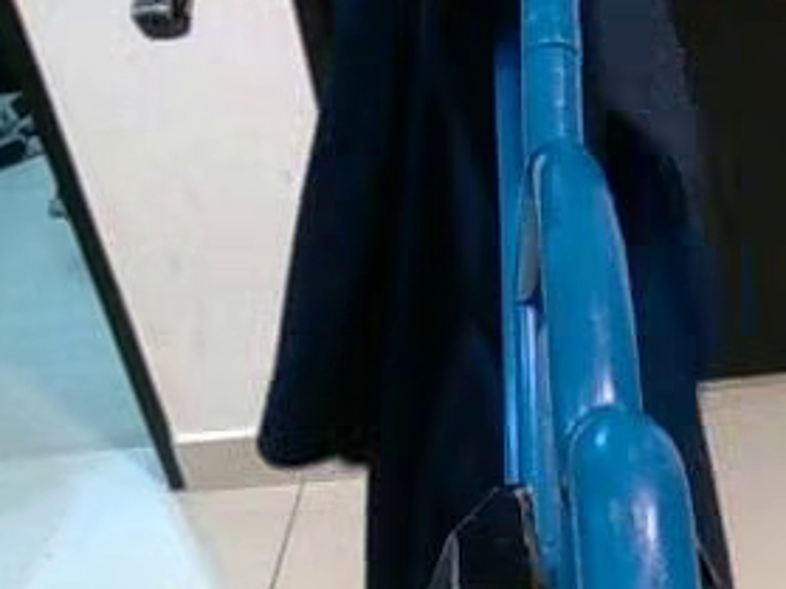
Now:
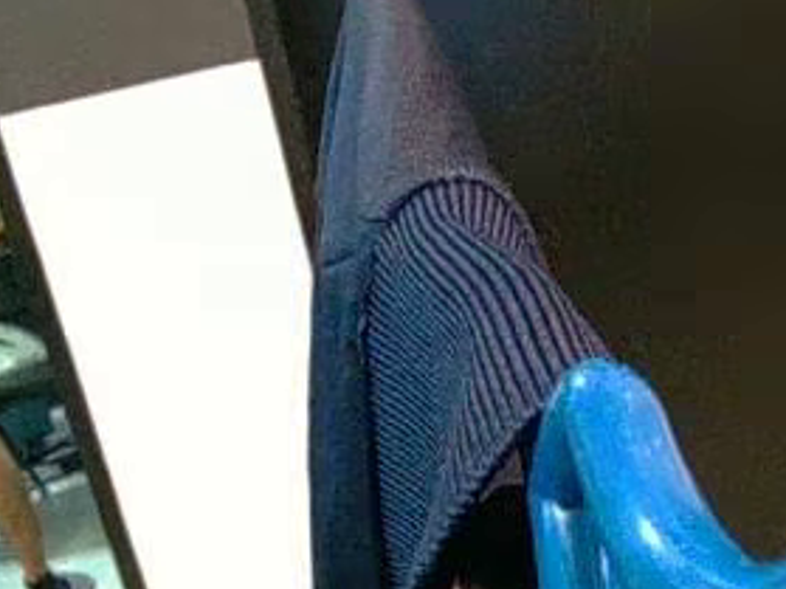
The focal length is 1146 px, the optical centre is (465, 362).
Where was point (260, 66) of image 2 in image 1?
out of view
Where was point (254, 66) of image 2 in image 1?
out of view
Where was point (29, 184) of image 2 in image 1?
out of view
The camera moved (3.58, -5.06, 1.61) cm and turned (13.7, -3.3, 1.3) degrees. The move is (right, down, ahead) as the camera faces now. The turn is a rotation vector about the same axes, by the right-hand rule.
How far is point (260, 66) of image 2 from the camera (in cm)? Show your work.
Same point in image 1: out of view, so can't triangulate
Depth ~ 112.0 cm
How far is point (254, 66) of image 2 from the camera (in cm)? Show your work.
Same point in image 1: out of view, so can't triangulate
Depth ~ 112.2 cm
